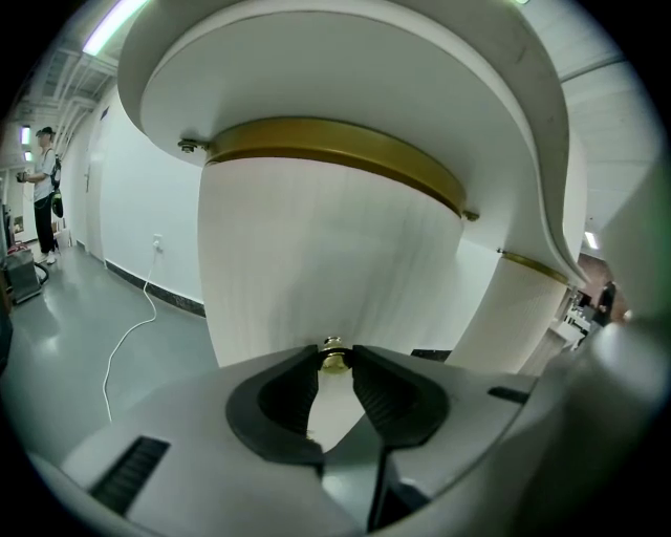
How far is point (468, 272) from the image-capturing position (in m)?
0.76

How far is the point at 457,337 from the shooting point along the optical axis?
2.920 ft

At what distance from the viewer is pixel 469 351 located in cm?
49.3

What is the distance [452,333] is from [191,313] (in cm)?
173.1

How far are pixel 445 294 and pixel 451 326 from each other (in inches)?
10.60

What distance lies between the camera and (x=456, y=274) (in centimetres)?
77.5

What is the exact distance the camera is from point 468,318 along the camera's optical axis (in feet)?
2.75

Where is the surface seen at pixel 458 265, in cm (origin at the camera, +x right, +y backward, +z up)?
(69.4, -76.0, 1.6)

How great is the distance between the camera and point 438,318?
866mm

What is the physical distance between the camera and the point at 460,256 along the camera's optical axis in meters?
0.73

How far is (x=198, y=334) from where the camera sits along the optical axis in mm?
743

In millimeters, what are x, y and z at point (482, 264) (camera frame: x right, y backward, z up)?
(869, -734, 23)

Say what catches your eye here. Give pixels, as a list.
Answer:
- brass band (346,146)
- person (44,194)
- small brass knob (332,363)
